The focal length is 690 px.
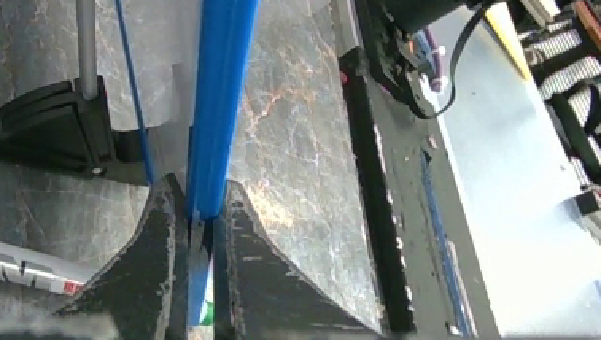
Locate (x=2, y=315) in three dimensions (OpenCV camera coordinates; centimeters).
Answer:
(-8.4, 4.1, 18.9)

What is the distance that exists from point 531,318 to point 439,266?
0.15 metres

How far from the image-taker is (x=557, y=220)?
811mm

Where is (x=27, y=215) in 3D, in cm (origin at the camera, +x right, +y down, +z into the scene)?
(-8.6, 1.4, 20.9)

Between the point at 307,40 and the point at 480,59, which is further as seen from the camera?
the point at 480,59

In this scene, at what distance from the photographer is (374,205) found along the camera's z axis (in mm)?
445

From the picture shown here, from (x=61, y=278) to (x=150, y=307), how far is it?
0.13 metres

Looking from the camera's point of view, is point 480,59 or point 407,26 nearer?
point 407,26

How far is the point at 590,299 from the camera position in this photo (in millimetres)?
770

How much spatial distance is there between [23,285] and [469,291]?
341 millimetres

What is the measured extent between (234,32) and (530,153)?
839mm

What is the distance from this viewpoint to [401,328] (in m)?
0.40

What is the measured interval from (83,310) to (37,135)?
0.454ft

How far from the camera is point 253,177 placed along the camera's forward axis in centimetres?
32.6

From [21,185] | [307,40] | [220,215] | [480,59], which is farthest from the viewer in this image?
[480,59]

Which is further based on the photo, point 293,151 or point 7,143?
point 293,151

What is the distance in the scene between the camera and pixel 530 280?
2.040 feet

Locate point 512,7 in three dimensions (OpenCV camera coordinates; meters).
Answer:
(0.477, -0.374, 1.607)

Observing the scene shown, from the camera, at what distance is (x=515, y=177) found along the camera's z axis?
0.75 meters

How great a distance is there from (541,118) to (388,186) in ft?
2.13

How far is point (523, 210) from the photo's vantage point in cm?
70.9

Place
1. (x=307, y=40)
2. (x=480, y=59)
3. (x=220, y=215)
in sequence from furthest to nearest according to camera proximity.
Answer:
(x=480, y=59), (x=307, y=40), (x=220, y=215)

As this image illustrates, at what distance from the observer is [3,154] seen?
8.16 inches
